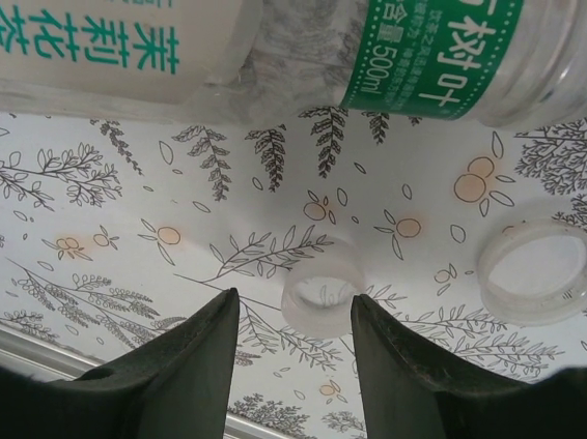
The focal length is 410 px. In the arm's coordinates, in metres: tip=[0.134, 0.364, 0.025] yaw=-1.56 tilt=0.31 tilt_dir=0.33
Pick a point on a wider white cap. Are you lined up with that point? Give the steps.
Wider white cap: pixel (544, 273)
Where the gripper would land: (297, 275)
Offset right in the picture ≈ 0.088 m
Offset up in the picture ≈ 0.012 m
Picture right, in the arm's axes = (cos(yaw), sin(yaw)) = (cos(-1.56), sin(-1.56)) = (0.011, -1.000)
Picture up, in the arm's axes = (-sin(yaw), cos(yaw)) = (1.000, 0.011)
Move = offset right · picture right + offset up · picture up = 0.088 · (0.011, -1.000) + 0.012 · (1.000, 0.011) = (0.013, -0.088) m
New position = tip + move = (0.134, 0.364) + (0.013, -0.088) = (0.147, 0.276) m
Distance to move = √(0.013² + (-0.088)²) = 0.089 m
Lined up (within 0.02 m)? 0.089 ≥ 0.02, so no
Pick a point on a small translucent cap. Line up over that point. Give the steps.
Small translucent cap: pixel (323, 291)
Where the gripper would land: (297, 275)
Offset right in the picture ≈ 0.010 m
Offset up in the picture ≈ -0.007 m
Picture right, in the arm's axes = (cos(yaw), sin(yaw)) = (cos(-1.56), sin(-1.56)) = (0.011, -1.000)
Picture up, in the arm's axes = (-sin(yaw), cos(yaw)) = (1.000, 0.011)
Move = offset right · picture right + offset up · picture up = 0.010 · (0.011, -1.000) + (-0.007) · (1.000, 0.011) = (-0.007, -0.010) m
New position = tip + move = (0.134, 0.364) + (-0.007, -0.010) = (0.127, 0.354) m
Distance to move = √((-0.007)² + (-0.010)²) = 0.012 m
Lined up to begin with (within 0.02 m)? 0.012 < 0.02, so yes
